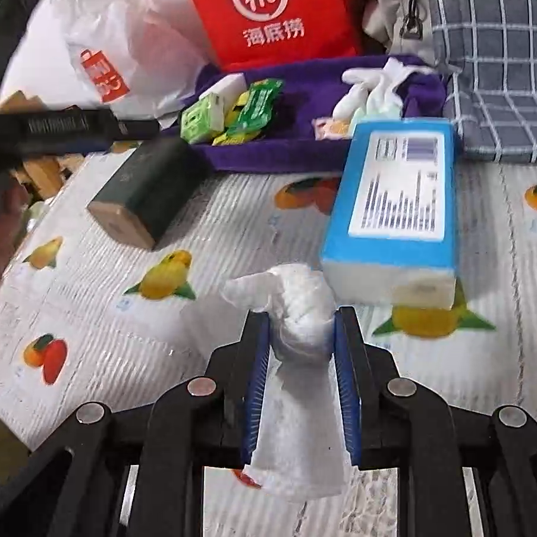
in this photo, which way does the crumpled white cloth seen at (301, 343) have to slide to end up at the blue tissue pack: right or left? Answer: right
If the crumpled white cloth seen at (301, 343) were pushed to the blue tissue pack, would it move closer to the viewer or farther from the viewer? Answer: farther
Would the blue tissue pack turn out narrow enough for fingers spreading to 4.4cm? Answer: no
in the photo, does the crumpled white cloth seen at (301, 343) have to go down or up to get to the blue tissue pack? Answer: up
